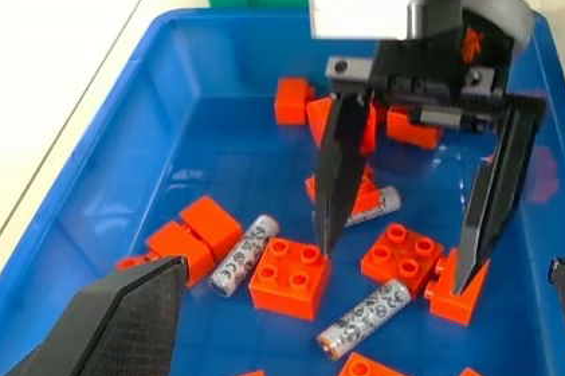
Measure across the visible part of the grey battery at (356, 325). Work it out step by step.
Physical size ≈ 4.6 cm
Opposite edges: (324, 350), (406, 287)
Size in the image = √((406 - 324)² + (350 - 287)²) = 103 px
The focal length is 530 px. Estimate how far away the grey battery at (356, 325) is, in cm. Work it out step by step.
Distance from the camera = focal length · physical size / size in the image = 530 · 4.6 / 103 = 23.7 cm
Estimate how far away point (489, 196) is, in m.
0.191
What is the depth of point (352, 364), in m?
0.209
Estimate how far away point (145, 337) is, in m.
0.078
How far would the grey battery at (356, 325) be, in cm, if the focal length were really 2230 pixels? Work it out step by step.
Distance from the camera = focal length · physical size / size in the image = 2230 · 4.6 / 103 = 99.6 cm
